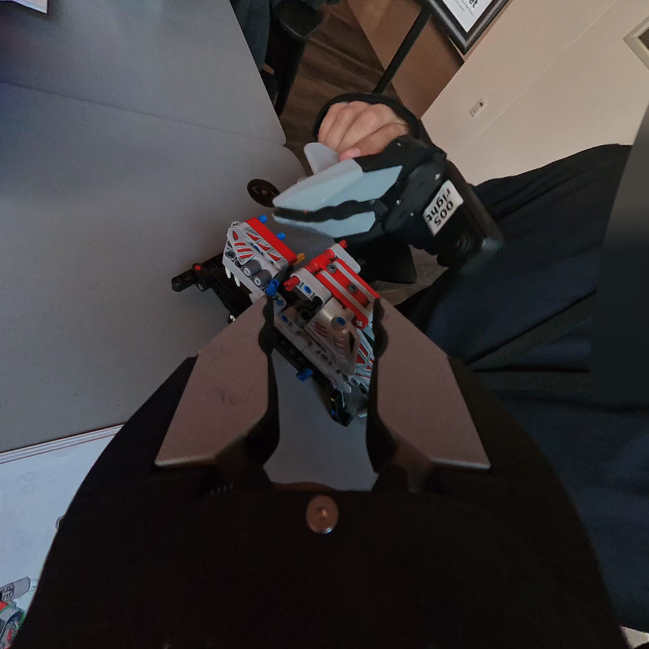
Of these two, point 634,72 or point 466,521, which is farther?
point 634,72

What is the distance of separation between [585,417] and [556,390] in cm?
2.5

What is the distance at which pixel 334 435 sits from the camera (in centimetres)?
21.1

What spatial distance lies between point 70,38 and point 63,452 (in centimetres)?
33.9

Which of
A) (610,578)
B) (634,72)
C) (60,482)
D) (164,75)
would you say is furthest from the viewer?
(634,72)

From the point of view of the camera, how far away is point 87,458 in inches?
5.54

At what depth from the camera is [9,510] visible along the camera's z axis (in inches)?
4.81

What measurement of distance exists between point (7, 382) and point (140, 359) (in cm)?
5.6

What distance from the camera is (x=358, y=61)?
2.542m

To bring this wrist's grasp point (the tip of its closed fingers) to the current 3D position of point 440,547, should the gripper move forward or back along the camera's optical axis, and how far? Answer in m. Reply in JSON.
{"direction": "back", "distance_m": 0.106}

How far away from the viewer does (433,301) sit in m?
0.334

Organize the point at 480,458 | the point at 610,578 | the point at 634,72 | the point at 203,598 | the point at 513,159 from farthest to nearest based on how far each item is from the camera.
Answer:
the point at 513,159 > the point at 634,72 > the point at 610,578 > the point at 480,458 > the point at 203,598

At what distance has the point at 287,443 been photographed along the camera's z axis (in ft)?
0.631

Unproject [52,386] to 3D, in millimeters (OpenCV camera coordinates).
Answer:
(-145, 33, 145)

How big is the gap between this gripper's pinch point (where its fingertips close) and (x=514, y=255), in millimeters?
245

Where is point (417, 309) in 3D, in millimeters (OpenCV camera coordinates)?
(120, -20, 354)

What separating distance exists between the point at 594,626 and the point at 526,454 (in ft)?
0.092

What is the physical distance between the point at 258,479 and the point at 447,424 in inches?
1.89

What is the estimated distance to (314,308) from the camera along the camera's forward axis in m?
0.145

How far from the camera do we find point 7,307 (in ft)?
0.488

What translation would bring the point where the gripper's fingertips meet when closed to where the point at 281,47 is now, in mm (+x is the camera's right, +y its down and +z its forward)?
(-122, -770, 618)

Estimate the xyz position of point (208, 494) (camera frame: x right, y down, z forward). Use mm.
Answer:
(-26, 38, 60)

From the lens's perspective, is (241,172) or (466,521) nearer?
(466,521)

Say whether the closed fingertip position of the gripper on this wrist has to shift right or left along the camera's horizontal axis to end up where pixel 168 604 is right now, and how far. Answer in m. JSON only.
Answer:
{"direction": "left", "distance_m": 0.023}

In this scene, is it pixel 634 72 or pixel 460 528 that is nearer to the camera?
pixel 460 528

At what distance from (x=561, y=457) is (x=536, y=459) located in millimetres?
218

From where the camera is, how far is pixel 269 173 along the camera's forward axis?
0.948 ft
